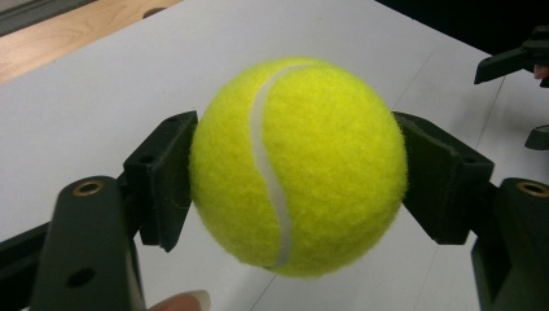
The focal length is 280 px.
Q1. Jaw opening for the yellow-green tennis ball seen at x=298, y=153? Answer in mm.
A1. 64mm.

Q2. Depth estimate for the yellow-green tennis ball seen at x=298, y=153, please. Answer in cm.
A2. 7.1cm.

